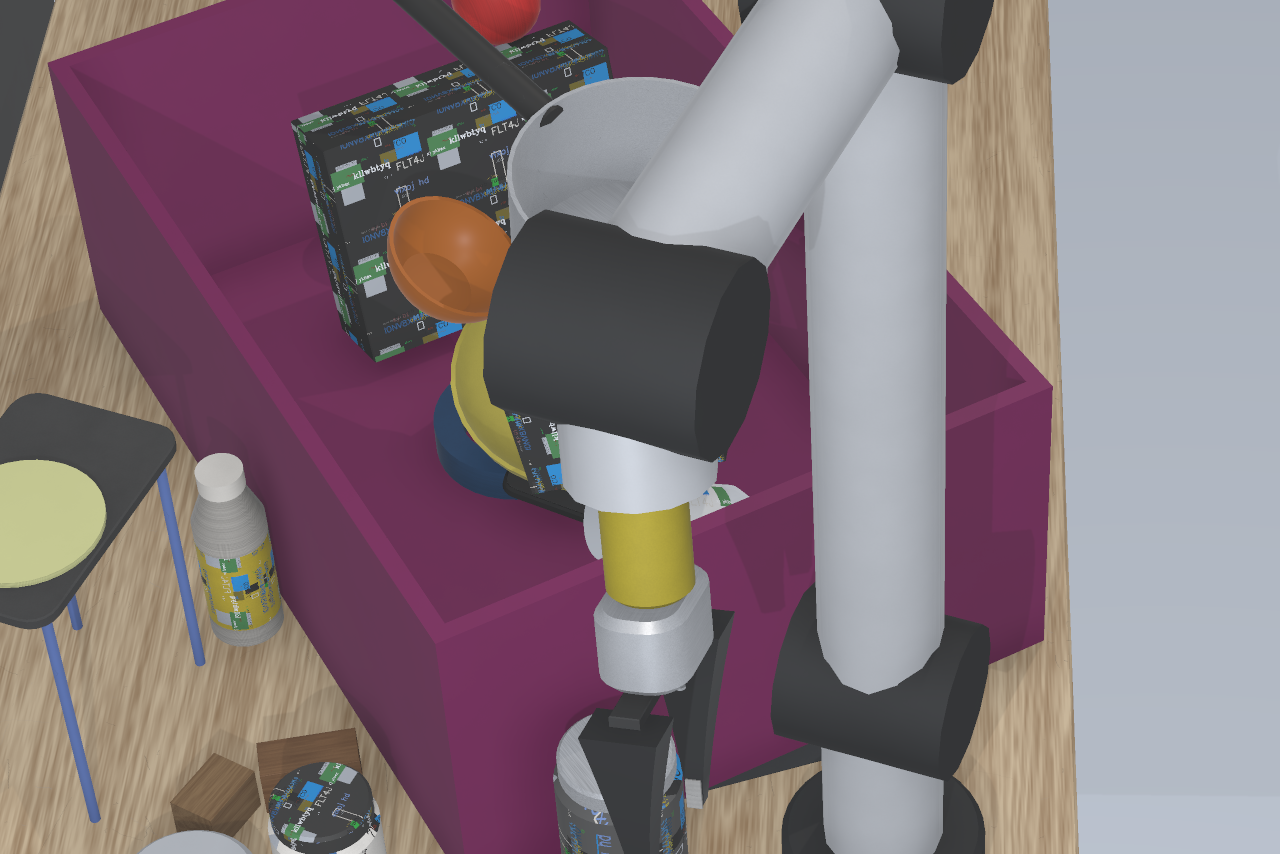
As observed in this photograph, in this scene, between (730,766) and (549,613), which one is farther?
(730,766)

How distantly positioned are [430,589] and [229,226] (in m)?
0.357

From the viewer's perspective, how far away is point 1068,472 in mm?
3543

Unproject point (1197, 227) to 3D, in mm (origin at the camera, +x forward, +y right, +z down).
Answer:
(3793, 588, -211)

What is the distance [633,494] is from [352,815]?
0.548 metres

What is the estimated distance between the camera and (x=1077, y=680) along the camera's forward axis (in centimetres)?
334.8

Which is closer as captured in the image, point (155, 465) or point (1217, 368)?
point (155, 465)

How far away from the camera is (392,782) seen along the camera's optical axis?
7.209 ft

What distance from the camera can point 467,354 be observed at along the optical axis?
7.681ft

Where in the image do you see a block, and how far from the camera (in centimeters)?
(217, 798), 215.4 centimeters

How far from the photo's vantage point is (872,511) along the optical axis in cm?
187.2

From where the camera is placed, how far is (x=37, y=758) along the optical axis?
2.227 meters

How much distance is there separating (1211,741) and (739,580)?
131.6cm

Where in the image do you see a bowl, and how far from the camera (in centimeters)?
(446, 257), 236.2 centimeters

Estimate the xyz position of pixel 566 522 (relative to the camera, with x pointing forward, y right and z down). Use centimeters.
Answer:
(234.4, -4.8, 6.2)

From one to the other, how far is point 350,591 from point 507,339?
610 millimetres

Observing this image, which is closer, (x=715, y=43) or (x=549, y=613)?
(x=549, y=613)

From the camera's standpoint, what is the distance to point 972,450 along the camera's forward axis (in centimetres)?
210.0

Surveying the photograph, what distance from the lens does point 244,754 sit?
222.0cm
